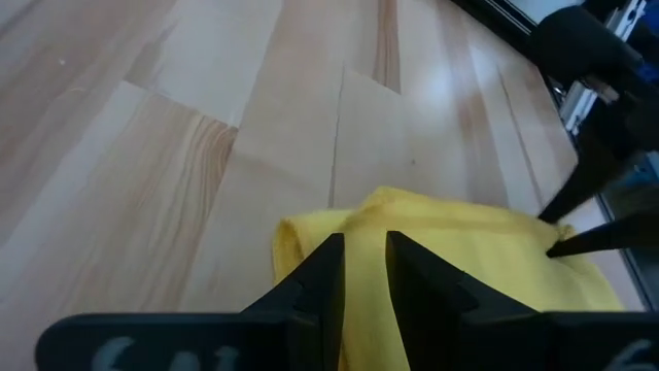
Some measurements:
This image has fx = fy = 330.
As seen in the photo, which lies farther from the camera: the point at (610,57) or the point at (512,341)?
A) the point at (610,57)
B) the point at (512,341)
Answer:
A
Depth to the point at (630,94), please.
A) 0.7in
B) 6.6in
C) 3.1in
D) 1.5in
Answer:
B
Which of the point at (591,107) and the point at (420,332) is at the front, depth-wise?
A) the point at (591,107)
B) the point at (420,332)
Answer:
B
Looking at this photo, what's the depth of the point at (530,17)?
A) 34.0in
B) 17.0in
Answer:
B
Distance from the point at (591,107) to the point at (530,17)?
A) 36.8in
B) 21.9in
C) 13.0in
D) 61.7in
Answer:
C
